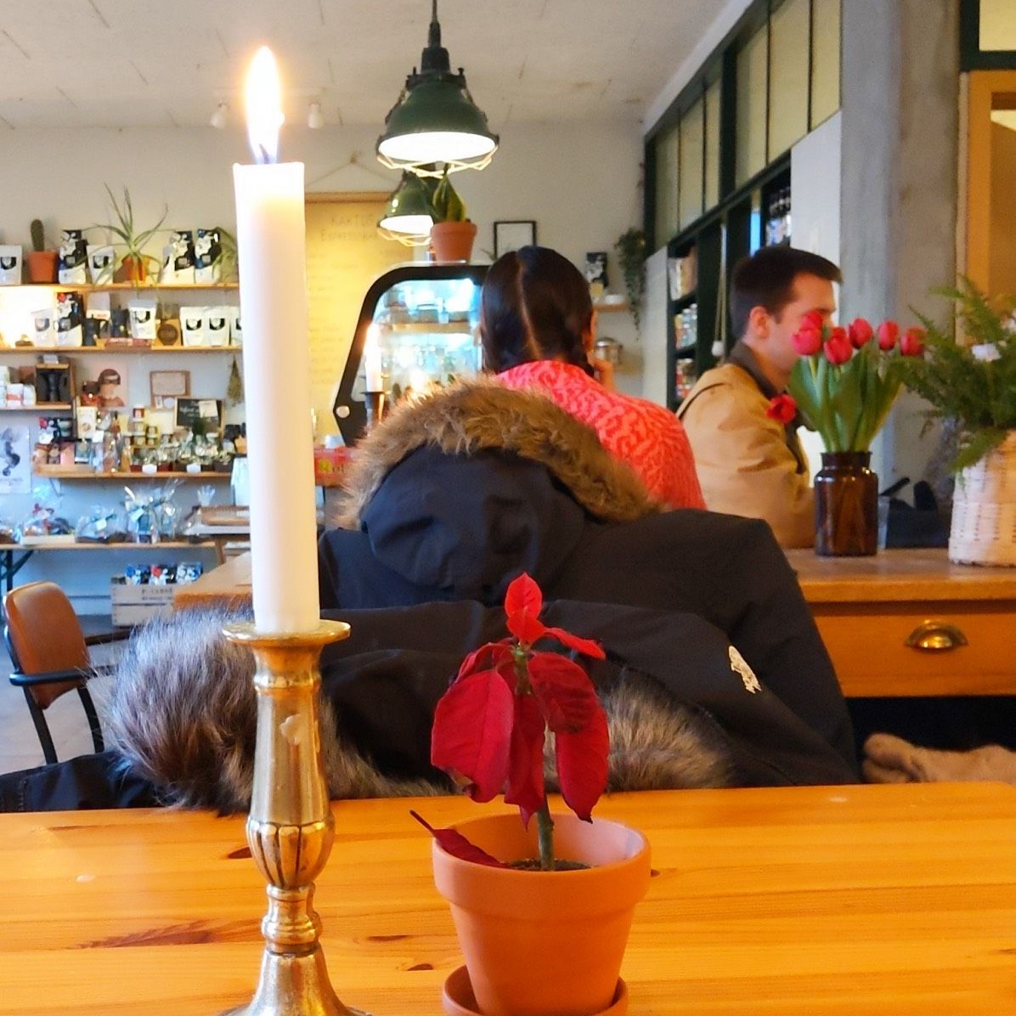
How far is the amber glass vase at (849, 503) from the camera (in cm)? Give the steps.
Endpoints: (845, 451), (847, 556)
True span ≈ 19.6 cm
Span in the image = √((847 − 845)² + (556 − 451)²) = 105 px
Focal length ≈ 1150 px
Distance = focal length × true span / span in the image = 1150 × 19.6 / 105 = 214.7 cm
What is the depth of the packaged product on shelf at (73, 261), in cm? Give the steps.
Endpoints: (73, 230), (73, 285)
True span ≈ 31.9 cm
Span in the image = 285 − 230 = 55 px
Distance = focal length × true span / span in the image = 1150 × 31.9 / 55 = 667.0 cm
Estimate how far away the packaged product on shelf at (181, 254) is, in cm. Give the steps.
Endpoints: (183, 230), (183, 284)
True span ≈ 31.5 cm
Span in the image = 284 − 230 = 54 px
Distance = focal length × true span / span in the image = 1150 × 31.5 / 54 = 670.8 cm
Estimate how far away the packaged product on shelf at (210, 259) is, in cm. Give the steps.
Endpoints: (208, 228), (209, 284)
True span ≈ 32.3 cm
Span in the image = √((209 − 208)² + (284 − 228)²) = 56 px
Distance = focal length × true span / span in the image = 1150 × 32.3 / 56 = 663.3 cm
